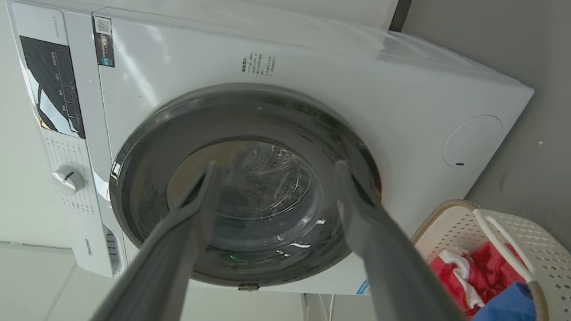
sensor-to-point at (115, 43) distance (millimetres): 375
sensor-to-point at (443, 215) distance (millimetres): 521
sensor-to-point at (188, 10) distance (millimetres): 484
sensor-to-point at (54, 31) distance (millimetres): 362
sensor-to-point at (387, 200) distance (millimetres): 590
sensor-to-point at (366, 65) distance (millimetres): 426
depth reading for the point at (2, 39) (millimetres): 860
